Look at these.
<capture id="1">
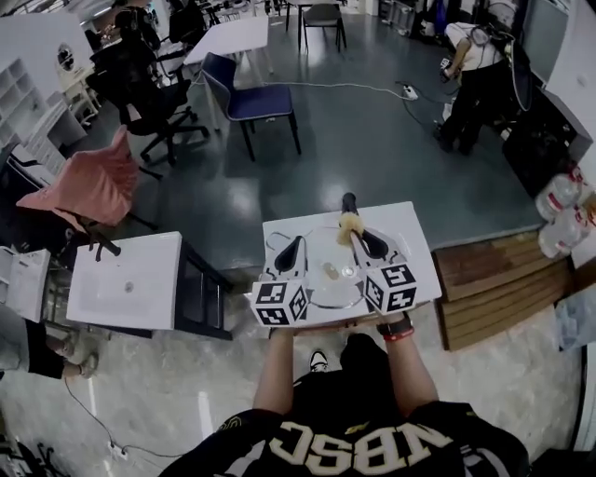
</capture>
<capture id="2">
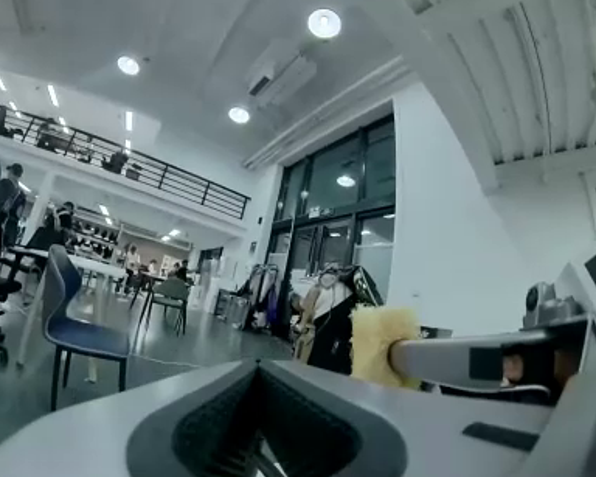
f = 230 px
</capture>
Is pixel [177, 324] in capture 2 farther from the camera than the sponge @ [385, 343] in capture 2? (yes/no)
Yes.

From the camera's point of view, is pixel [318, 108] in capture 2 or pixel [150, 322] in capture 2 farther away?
pixel [318, 108] in capture 2

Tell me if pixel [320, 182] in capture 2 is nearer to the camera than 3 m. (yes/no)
No.

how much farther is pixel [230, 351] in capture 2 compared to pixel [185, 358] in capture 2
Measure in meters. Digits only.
0.64

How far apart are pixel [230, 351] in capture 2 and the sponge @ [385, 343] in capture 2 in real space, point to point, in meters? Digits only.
2.85

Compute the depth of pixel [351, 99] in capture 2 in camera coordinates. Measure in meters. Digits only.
3.86

